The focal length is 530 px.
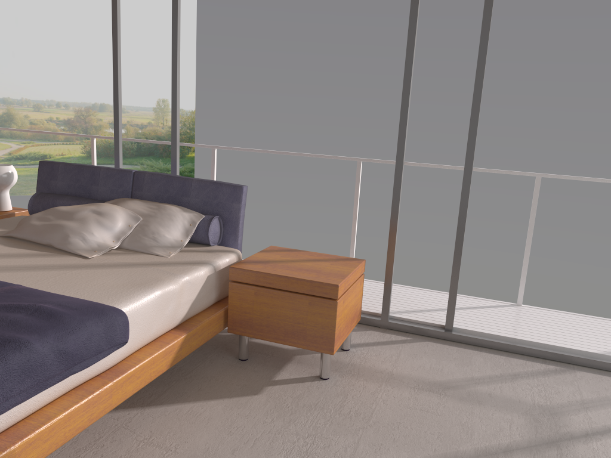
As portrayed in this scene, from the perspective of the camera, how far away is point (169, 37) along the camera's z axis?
22.3 metres

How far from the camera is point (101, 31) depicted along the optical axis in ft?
68.7

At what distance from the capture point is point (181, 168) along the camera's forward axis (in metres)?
23.7

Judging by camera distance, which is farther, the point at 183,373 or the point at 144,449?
the point at 183,373

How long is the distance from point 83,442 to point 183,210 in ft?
4.85

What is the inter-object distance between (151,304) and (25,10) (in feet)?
70.1

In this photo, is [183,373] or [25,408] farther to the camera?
[183,373]

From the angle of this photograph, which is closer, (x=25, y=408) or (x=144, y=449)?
(x=25, y=408)

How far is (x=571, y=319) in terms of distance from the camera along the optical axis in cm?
379

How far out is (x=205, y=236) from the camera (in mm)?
3234

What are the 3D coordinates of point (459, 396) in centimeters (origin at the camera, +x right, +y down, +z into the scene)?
(81, 88, 278)

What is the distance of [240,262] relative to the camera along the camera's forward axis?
2.99 m

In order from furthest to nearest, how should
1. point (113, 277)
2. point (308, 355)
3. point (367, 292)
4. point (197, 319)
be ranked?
point (367, 292)
point (308, 355)
point (197, 319)
point (113, 277)

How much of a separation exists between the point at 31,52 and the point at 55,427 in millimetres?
21641

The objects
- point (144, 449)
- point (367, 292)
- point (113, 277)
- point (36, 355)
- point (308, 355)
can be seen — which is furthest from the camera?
point (367, 292)

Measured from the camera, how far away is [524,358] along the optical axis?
130 inches

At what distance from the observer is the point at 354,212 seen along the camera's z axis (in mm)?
4350

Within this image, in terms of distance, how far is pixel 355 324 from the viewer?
10.4 feet

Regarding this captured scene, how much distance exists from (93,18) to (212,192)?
20.6 metres

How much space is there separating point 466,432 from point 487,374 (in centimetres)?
66

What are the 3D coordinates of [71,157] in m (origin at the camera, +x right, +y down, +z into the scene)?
(-9.45, -2.88, 21.36)

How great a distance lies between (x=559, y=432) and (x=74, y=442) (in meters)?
2.19

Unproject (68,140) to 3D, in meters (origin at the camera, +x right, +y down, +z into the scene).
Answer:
(-9.47, -3.55, 21.18)
